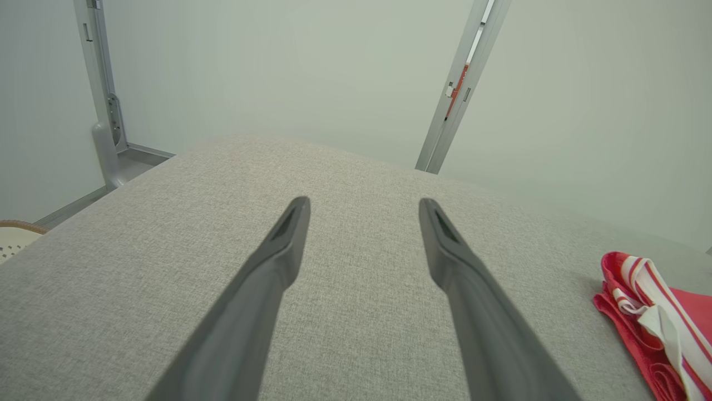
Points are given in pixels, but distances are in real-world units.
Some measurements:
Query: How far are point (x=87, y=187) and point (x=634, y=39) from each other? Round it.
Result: 136 cm
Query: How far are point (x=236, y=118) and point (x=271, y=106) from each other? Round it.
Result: 13 cm
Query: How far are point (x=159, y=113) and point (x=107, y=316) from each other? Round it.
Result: 89 cm
